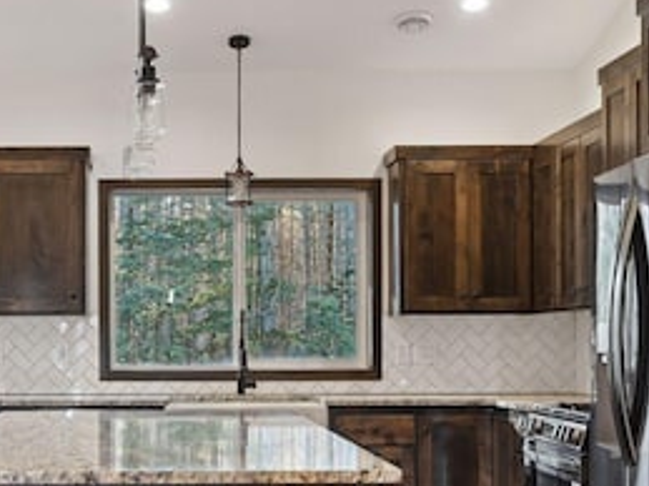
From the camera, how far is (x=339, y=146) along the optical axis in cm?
578

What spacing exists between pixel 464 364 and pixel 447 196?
934 mm

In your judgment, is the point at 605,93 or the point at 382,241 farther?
the point at 382,241

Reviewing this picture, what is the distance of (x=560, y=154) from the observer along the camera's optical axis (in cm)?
535

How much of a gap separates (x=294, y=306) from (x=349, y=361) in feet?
1.40

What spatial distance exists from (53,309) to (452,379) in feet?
7.12

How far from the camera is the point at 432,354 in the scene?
5.74 m

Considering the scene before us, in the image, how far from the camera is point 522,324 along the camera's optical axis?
5.80 metres

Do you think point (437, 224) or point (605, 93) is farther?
point (437, 224)

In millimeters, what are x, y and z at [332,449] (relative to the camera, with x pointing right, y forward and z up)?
(18, 2562, -511)

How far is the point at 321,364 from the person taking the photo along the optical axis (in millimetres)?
5720

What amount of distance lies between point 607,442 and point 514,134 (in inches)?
111

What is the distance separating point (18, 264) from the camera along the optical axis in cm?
514

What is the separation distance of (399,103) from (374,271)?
92 centimetres

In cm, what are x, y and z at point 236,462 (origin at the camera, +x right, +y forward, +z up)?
(-19, 224, -48)

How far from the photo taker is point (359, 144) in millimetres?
5794

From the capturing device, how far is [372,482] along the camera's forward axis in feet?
7.10

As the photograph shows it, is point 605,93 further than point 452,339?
No

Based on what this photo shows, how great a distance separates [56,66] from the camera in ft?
18.1

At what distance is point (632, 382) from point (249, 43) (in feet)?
9.68

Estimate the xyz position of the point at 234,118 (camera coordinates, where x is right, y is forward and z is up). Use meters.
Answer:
(-0.50, 5.70, 0.67)
